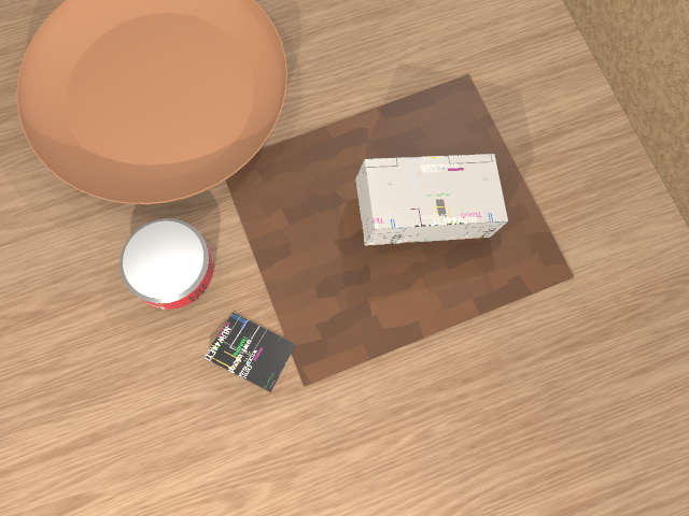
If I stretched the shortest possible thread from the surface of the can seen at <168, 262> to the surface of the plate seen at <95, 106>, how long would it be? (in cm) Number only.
1.6
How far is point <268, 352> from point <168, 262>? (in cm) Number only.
12.8
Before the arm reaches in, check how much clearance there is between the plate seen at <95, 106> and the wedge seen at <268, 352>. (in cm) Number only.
12.2
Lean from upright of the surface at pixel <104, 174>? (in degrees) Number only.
65
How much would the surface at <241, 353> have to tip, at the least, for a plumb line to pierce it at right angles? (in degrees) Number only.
18
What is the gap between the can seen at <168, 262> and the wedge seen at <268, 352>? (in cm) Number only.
3.5
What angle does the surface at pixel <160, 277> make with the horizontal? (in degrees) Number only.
0
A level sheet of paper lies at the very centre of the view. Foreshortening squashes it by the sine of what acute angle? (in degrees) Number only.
74
